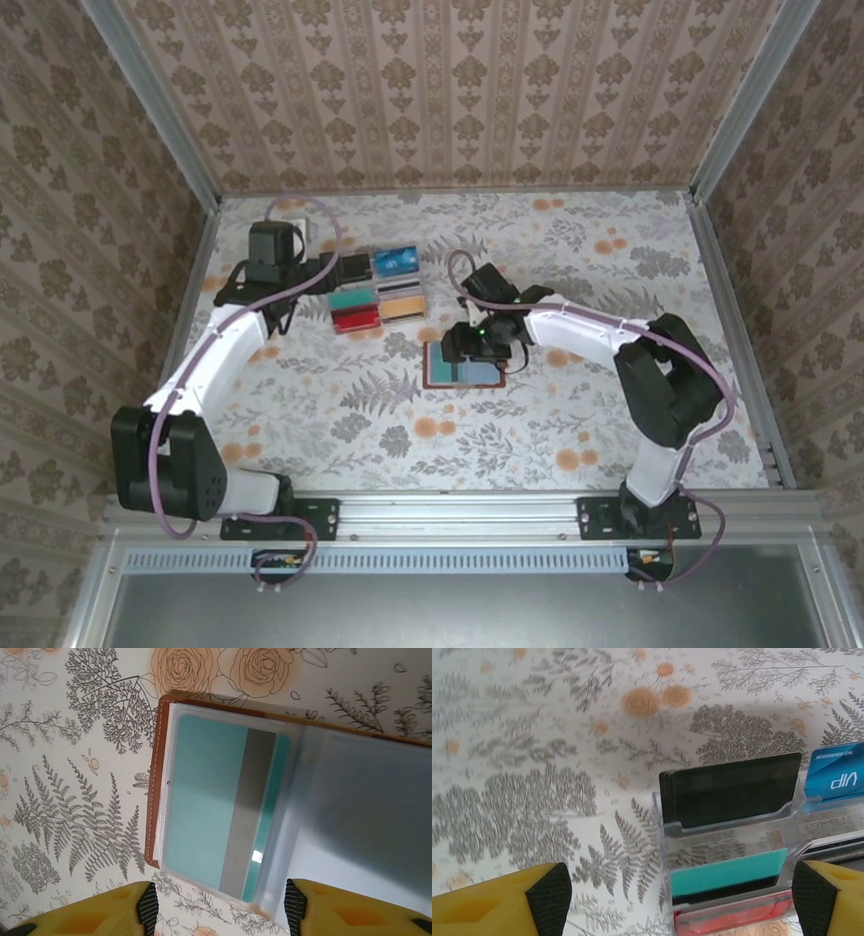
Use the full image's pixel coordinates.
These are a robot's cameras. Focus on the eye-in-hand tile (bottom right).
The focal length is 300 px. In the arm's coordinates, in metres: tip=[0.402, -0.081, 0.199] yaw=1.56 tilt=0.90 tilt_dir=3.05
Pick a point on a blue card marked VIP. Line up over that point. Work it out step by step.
Blue card marked VIP: at (861, 775)
Where the gripper would land: (660, 896)
Offset right in the image ~ 0.142 m
Offset up in the image ~ 0.077 m
Image right, in the arm's axes = (cos(yaw), sin(yaw)) = (cos(1.56), sin(1.56)) = (0.011, 1.000)
Image up, in the arm's axes = (-sin(yaw), cos(yaw)) = (-1.000, 0.011)
Move = offset right * image right + offset up * image up = 0.142 * (0.011, 1.000) + 0.077 * (-1.000, 0.011) = (-0.075, 0.143) m
Goal = tip + move = (0.402, -0.081) + (-0.075, 0.143) = (0.327, 0.062) m
Length of the move = sqrt((-0.075)**2 + 0.143**2) = 0.161 m
Lined up before the move (within 0.02 m)? 0.161 >= 0.02, so no
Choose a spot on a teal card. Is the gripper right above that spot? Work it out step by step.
Teal card: at (730, 872)
Where the gripper would land: (660, 896)
Offset right in the image ~ 0.047 m
Offset up in the image ~ 0.014 m
Image right, in the arm's axes = (cos(yaw), sin(yaw)) = (cos(1.56), sin(1.56)) = (0.011, 1.000)
Image up, in the arm's axes = (-sin(yaw), cos(yaw)) = (-1.000, 0.011)
Move = offset right * image right + offset up * image up = 0.047 * (0.011, 1.000) + 0.014 * (-1.000, 0.011) = (-0.013, 0.047) m
Goal = tip + move = (0.402, -0.081) + (-0.013, 0.047) = (0.389, -0.034) m
Length of the move = sqrt((-0.013)**2 + 0.047**2) = 0.049 m
Lined up (within 0.02 m)? 0.049 >= 0.02, so no
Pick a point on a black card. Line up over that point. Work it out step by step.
Black card: at (730, 790)
Where the gripper would land: (660, 896)
Offset right in the image ~ 0.040 m
Offset up in the image ~ 0.059 m
Image right, in the arm's axes = (cos(yaw), sin(yaw)) = (cos(1.56), sin(1.56)) = (0.011, 1.000)
Image up, in the arm's axes = (-sin(yaw), cos(yaw)) = (-1.000, 0.011)
Move = offset right * image right + offset up * image up = 0.040 * (0.011, 1.000) + 0.059 * (-1.000, 0.011) = (-0.059, 0.041) m
Goal = tip + move = (0.402, -0.081) + (-0.059, 0.041) = (0.343, -0.040) m
Length of the move = sqrt((-0.059)**2 + 0.041**2) = 0.072 m
Lined up before the move (within 0.02 m)? 0.072 >= 0.02, so no
